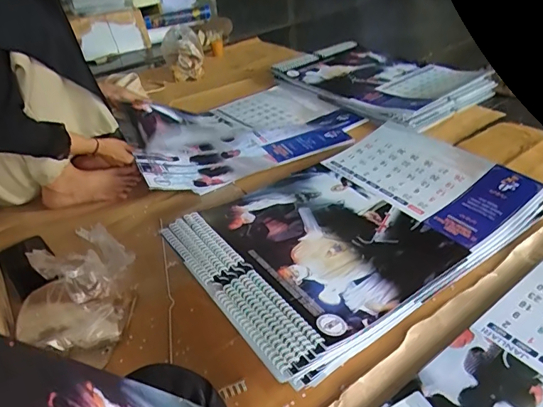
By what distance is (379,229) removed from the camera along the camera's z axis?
0.76m

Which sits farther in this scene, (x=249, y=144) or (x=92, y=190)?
(x=249, y=144)

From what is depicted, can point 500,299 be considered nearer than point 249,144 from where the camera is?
Yes

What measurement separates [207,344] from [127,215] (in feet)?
1.25

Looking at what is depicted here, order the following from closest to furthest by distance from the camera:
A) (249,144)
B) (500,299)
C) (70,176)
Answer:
(500,299)
(70,176)
(249,144)

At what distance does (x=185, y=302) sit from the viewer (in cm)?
71.1

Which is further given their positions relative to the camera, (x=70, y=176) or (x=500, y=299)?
(x=70, y=176)

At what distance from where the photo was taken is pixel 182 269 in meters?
0.77

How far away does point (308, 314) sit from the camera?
23.72 inches

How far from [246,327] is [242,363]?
53 mm

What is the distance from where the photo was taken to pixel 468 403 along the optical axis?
1.739ft

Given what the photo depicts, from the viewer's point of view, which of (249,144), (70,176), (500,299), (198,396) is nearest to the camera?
(198,396)

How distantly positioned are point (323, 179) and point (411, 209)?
0.19 metres

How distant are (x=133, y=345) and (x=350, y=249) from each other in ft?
1.23

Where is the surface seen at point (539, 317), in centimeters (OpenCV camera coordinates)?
(38.3, 16.3, 62.1)

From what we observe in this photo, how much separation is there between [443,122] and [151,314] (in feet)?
2.89

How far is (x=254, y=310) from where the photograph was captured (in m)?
0.61

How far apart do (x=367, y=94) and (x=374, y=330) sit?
81.9 cm

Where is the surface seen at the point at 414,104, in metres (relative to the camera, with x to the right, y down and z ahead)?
(0.376, -0.260, 1.140)

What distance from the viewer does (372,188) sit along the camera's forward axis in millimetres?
863

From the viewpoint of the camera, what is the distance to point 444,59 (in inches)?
66.37

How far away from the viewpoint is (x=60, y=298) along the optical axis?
62.0cm

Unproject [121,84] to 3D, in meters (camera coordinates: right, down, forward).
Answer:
(-0.418, -0.331, 1.208)
